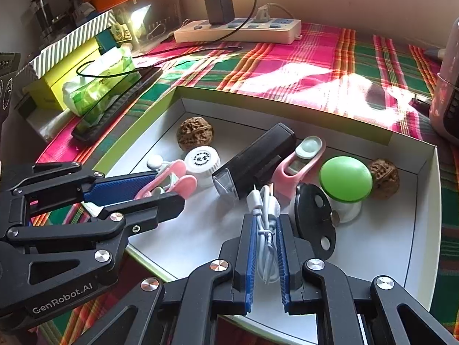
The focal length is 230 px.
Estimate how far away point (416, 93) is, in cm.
23.3
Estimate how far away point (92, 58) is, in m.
0.338
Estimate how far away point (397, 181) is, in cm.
13.7
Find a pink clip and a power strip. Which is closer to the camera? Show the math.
Pink clip: at (284, 182), depth ≈ 14.6 cm
Power strip: at (276, 31), depth ≈ 32.1 cm
Comparison: 14.6 < 32.1
Answer: pink clip
